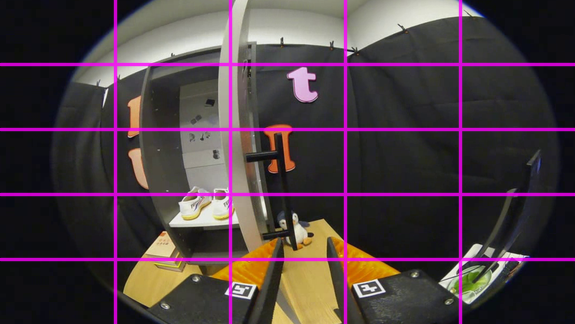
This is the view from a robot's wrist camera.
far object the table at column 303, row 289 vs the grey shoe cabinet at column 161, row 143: The grey shoe cabinet.
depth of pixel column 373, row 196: 108.1 centimeters.
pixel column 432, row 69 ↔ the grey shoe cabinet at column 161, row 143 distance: 123.3 centimeters.
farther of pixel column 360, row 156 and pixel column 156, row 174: Pixel column 360, row 156.
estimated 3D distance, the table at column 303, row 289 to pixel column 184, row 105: 99.5 centimeters.
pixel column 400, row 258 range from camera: 79.2 centimeters.
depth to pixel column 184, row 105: 69.5 centimeters.
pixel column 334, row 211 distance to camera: 113.2 centimeters.
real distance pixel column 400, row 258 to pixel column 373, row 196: 54.5 centimeters.
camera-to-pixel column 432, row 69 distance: 51.3 centimeters.
